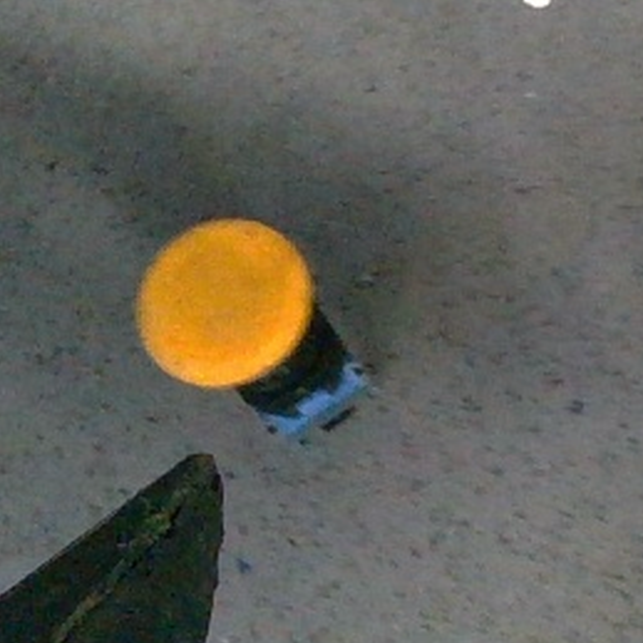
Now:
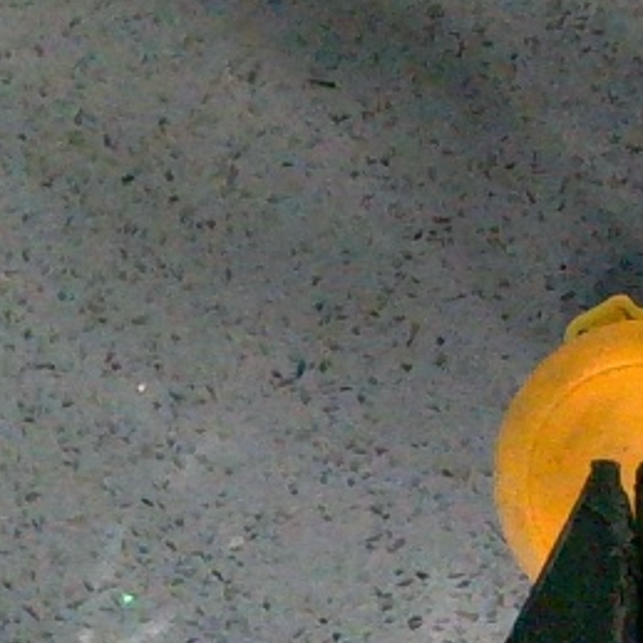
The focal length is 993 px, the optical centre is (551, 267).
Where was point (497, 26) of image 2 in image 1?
[214, 133]
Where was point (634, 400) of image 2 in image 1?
[205, 245]
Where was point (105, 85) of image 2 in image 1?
out of view
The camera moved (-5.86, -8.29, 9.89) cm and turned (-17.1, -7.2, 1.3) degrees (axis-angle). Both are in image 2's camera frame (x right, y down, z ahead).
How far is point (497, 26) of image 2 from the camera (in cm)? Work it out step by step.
In image 1: (214, 133)
Lens distortion: small
Without the rotation = (214, 133) rotated by (17.1, 7.2, -1.3) degrees = (319, -174)
Disparity in y = -174 − 26 = -200 px
Pixels from centre = -174 − 267 = -441 px
Depth = (focal length × move down − pixels from centre × move ahead) ÷ disparity = (993 × (-8.29) − (-441) × 9.89) ÷ (-200) = (-8231.97 − (-4361.49)) ÷ (-200) = -3870.48 ÷ (-200) = 19.4 cm
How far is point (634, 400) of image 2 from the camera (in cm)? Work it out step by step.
In image 1: (205, 245)
Lens distortion: small
Without the rotation = (205, 245) rotated by (17.1, 7.2, -1.3) degrees = (323, -50)
Disparity in y = -50 − 400 = -450 px
Pixels from centre = -50 − 267 = -317 px
Depth = (focal length × move down − pixels from centre × move ahead) ÷ disparity = (993 × (-8.29) − (-317) × 9.89) ÷ (-450) = (-8231.97 − (-3135.13)) ÷ (-450) = -5096.84 ÷ (-450) = 11.3 cm
